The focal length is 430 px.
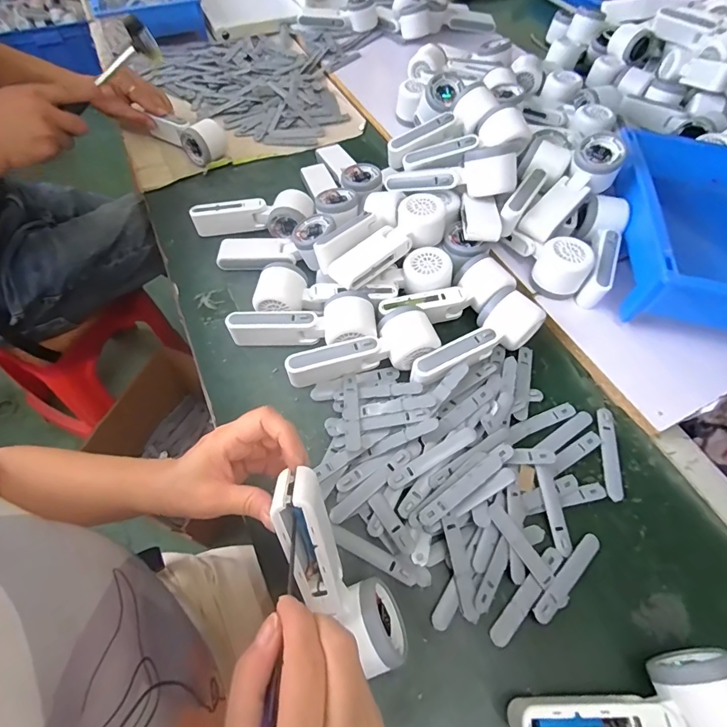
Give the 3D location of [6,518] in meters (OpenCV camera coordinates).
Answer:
(-0.201, 0.087, 0.233)

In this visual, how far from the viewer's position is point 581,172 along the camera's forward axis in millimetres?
555

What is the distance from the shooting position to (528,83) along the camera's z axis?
75.8 centimetres

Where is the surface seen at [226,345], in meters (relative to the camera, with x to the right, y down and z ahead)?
(-0.165, -0.022, 0.502)

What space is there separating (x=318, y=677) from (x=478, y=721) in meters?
0.217

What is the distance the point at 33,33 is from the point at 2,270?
1665 mm

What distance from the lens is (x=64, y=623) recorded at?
222 mm

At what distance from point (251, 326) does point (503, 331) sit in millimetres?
282

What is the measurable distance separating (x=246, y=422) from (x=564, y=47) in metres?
0.986

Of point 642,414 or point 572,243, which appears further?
point 572,243

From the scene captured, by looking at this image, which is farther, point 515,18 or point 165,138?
point 515,18

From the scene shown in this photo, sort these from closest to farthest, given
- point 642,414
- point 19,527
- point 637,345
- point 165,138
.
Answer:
point 19,527, point 642,414, point 637,345, point 165,138

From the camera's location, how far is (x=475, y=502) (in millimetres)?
397

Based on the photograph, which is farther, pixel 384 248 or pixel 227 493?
pixel 384 248

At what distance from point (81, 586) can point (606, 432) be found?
1.547 feet

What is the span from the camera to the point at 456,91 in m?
0.631

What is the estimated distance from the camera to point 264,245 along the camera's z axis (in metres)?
0.564

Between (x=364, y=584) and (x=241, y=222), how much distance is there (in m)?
0.477

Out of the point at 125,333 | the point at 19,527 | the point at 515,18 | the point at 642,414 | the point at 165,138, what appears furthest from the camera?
the point at 125,333

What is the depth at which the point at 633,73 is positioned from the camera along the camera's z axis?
0.794m

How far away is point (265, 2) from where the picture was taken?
0.974 m

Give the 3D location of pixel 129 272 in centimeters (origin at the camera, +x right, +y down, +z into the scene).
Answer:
(-44.3, -17.2, 77.5)

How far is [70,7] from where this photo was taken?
1600mm
